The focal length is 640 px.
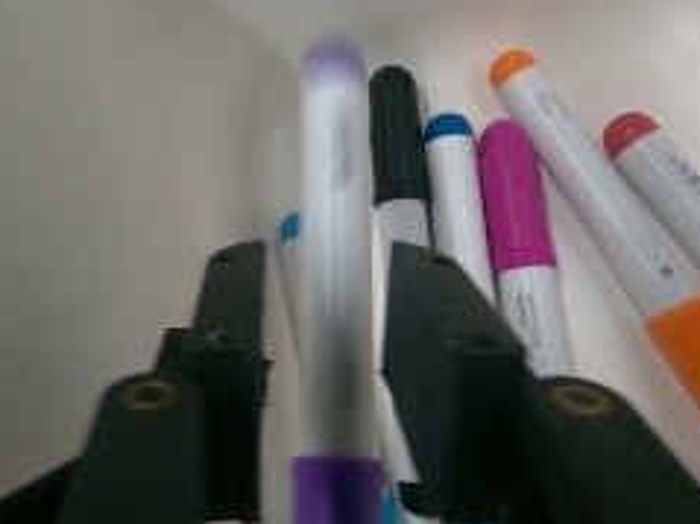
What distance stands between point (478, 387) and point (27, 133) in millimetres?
65

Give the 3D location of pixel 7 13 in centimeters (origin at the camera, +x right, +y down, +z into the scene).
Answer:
(-4.7, -3.4, 8.0)

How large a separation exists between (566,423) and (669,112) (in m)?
0.165

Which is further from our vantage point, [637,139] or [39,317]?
[637,139]

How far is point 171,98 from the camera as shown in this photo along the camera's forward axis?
0.471 ft

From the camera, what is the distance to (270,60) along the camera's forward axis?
0.190 m

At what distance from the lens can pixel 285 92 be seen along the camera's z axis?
0.200 meters

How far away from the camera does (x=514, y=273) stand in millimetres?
185

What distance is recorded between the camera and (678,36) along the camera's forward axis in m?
0.204

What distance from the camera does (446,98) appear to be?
209 millimetres

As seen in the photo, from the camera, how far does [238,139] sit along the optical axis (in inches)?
7.13

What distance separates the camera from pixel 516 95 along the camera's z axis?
19.8 centimetres

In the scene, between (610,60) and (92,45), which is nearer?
(92,45)

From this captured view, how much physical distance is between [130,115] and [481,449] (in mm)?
85

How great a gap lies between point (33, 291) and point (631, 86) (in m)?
0.188

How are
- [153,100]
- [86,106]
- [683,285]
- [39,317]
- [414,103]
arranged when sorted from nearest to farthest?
[39,317], [86,106], [153,100], [683,285], [414,103]

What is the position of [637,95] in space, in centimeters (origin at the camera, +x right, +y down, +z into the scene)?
(8.5, -5.1, 20.3)

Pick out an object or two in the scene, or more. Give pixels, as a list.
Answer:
- blurred purple marker [335, 188]
